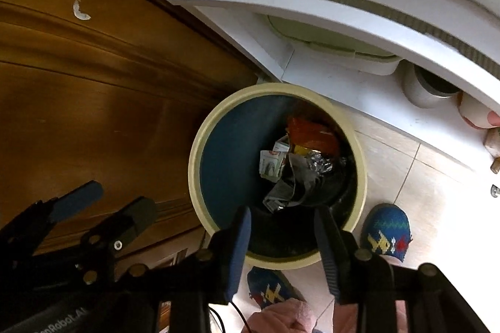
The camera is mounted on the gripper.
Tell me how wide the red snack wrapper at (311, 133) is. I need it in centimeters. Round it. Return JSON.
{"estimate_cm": 5}

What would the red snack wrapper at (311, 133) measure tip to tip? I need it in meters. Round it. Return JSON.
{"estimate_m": 0.09}

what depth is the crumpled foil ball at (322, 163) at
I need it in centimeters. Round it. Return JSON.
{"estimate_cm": 38}

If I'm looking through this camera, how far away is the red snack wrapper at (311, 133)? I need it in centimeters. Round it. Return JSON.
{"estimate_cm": 38}

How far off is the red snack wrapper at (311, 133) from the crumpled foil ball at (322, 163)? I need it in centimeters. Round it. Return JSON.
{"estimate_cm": 5}

